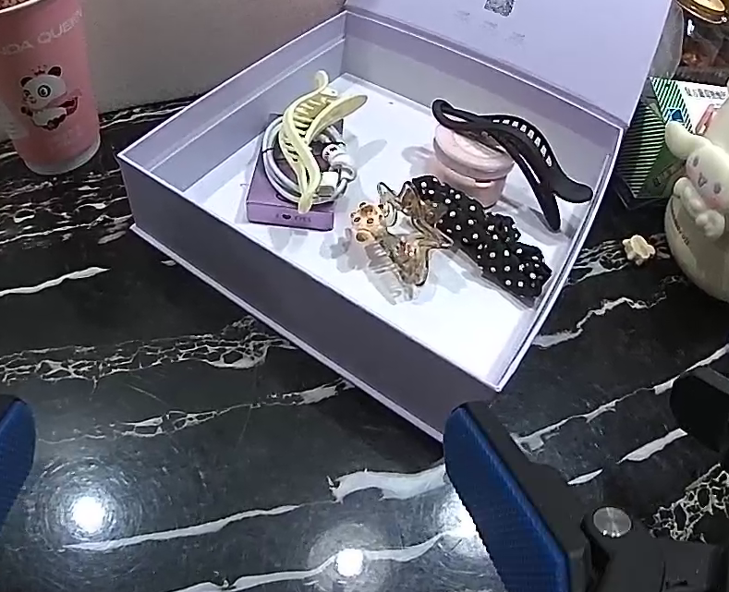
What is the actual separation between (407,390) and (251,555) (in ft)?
0.326

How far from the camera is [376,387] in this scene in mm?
270

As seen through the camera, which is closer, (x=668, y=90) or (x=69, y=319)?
(x=69, y=319)

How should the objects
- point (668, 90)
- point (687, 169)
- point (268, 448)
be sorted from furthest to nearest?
point (668, 90), point (687, 169), point (268, 448)

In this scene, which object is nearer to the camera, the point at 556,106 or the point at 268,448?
the point at 268,448

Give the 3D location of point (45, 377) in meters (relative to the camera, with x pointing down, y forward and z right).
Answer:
(0.044, 0.251, -0.158)

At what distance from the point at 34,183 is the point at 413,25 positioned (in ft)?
0.952

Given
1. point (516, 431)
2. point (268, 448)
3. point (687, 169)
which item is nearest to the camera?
point (268, 448)

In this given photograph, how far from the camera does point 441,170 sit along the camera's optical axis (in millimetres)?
342

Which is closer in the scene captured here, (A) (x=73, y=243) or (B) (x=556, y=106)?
(A) (x=73, y=243)

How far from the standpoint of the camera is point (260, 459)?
9.69 inches

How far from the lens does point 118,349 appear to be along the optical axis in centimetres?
26.8

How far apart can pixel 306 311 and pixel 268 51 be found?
0.777 feet

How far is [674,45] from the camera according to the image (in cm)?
32.2

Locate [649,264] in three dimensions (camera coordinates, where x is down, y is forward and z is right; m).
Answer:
(-0.016, 0.346, 0.193)

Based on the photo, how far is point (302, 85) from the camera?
38.6cm

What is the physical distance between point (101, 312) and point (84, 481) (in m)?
0.096

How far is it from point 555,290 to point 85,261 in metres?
0.253

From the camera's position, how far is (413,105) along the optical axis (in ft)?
1.342

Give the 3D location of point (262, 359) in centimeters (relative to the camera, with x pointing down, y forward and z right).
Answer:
(3.2, 27.7, -5.0)

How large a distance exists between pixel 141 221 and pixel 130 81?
136 millimetres

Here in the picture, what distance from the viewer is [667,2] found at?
30.2 centimetres

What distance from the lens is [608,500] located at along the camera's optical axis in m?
0.251
